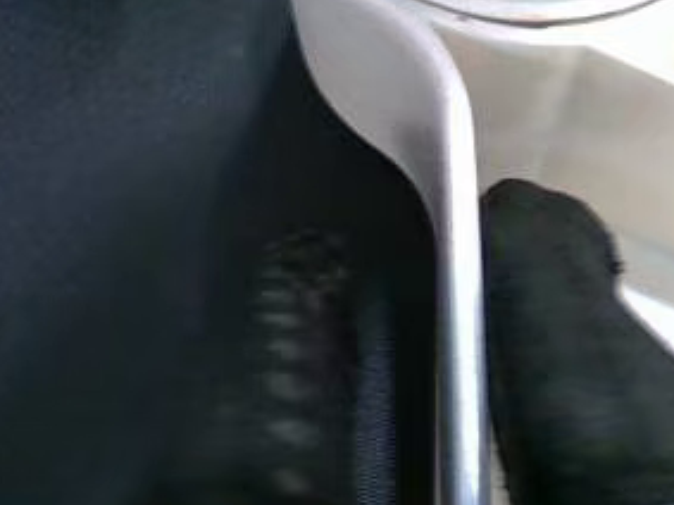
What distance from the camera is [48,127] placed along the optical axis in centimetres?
14.8

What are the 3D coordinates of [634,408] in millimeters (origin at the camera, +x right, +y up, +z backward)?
(20, -11, -66)

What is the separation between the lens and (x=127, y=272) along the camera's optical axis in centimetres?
13.9

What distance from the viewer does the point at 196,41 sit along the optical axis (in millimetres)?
155

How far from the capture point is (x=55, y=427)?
0.425 feet

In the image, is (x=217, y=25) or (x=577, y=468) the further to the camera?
(x=217, y=25)

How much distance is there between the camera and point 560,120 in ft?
0.39

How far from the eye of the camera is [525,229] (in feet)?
0.30

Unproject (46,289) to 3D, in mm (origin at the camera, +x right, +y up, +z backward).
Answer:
(-42, -5, -137)

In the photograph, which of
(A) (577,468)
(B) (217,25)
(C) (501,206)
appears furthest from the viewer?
(B) (217,25)

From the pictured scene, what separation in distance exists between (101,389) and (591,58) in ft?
0.25

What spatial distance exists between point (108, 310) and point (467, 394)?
7.3 centimetres

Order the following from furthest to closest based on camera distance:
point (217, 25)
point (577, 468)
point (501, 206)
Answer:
1. point (217, 25)
2. point (501, 206)
3. point (577, 468)

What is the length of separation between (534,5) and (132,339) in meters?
0.07

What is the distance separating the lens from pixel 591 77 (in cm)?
11.0

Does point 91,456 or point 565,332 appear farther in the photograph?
point 91,456

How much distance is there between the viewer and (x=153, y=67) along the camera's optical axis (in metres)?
0.15

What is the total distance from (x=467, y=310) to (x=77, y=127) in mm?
88

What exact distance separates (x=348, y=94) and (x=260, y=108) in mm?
29

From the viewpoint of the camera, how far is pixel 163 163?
0.15 metres

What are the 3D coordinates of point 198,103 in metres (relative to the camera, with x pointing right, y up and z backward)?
(-0.022, 0.023, -0.151)

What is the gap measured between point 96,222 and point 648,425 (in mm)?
96
